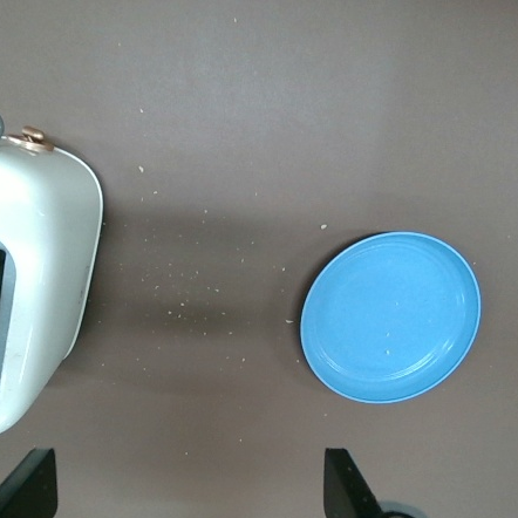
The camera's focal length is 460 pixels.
Question: Which edge of the image, left or right, is the gripper closer to than the toaster is?
Answer: right

Question: Which half of the photo would you search to find the toaster, right or left?
Answer: left

